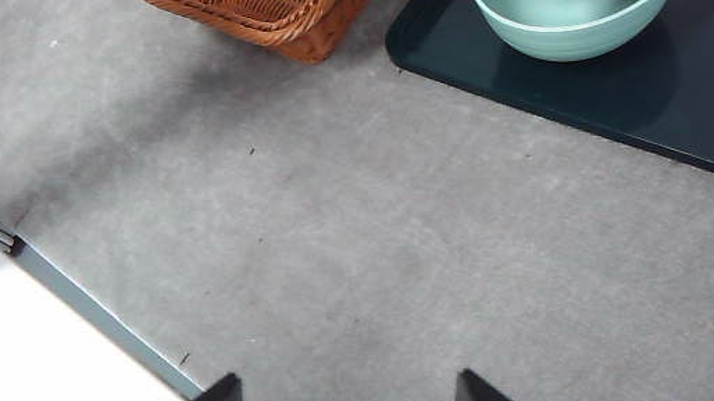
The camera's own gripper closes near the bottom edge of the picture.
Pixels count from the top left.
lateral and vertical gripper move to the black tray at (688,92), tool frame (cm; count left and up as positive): [-19.3, 2.3]
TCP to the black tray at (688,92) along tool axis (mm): 257
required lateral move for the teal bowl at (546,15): right
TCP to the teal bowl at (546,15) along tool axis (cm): 33.4
